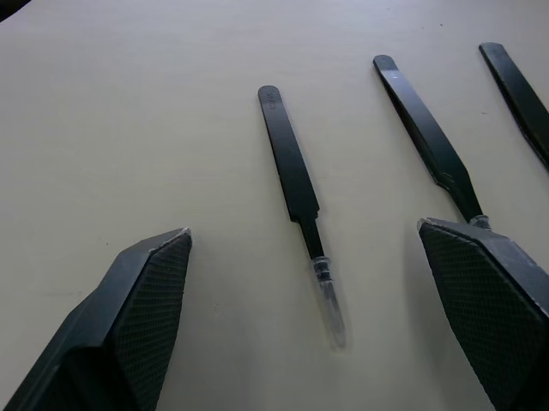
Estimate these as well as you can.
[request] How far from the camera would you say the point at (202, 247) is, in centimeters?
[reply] It's roughly 10.4 cm from the lens.
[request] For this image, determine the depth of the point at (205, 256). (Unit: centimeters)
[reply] Its depth is about 10.3 cm.
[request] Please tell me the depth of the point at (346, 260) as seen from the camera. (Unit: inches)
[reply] Maybe 4.0 in.
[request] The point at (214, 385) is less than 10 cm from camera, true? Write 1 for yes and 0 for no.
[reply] 1
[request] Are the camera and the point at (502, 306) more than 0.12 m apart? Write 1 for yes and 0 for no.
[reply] 0
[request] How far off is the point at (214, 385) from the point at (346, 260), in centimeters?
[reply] I'd say 5.0 cm.
